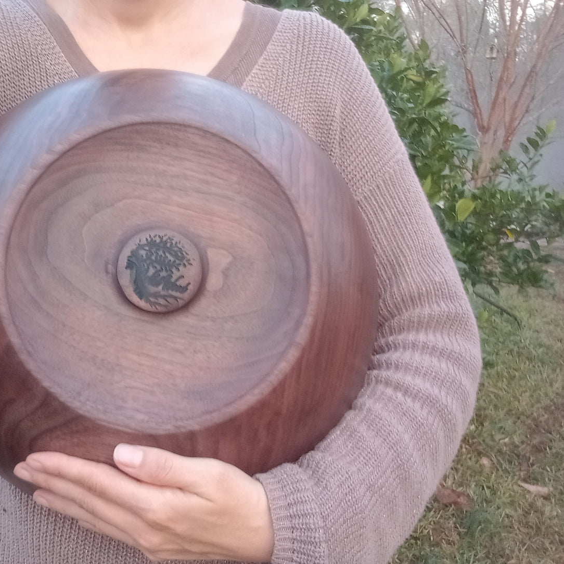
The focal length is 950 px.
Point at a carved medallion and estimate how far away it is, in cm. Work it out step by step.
Pixel: (158, 271)
Edge pixels: (118, 259), (200, 281)
Apparent size = sqrt((200 - 118)^2 + (281 - 259)^2) = 85 px
True size: about 6.3 cm
Distance = focal length * true size / apparent size = 950 * 6.3 / 85 = 70.4 cm
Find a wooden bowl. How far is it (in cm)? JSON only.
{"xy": [143, 277], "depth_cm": 70.4}
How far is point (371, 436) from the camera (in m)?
0.853
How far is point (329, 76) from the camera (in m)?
0.951
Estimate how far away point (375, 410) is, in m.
0.868
